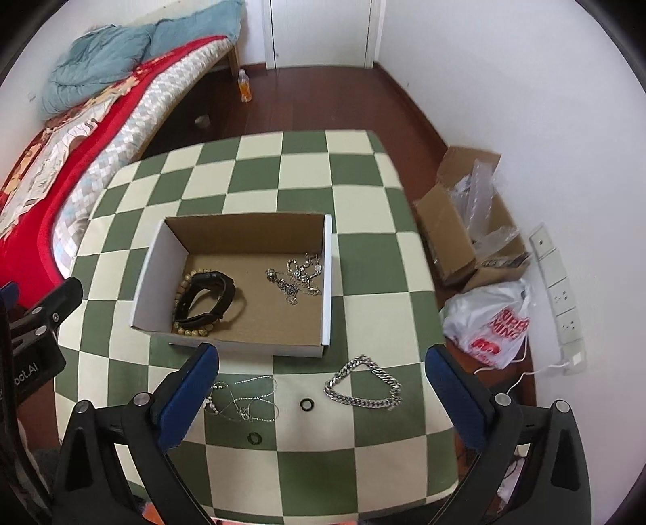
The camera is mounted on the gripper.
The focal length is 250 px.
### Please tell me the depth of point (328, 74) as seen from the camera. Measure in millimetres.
I'd estimate 1515 mm.

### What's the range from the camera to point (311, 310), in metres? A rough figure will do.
The depth is 0.26 m.

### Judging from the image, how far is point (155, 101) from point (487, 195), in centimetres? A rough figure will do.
~118 cm

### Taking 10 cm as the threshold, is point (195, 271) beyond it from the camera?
yes

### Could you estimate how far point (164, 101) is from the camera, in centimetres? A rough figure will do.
Its depth is about 57 cm.

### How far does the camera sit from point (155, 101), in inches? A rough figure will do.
Its depth is about 21 in.

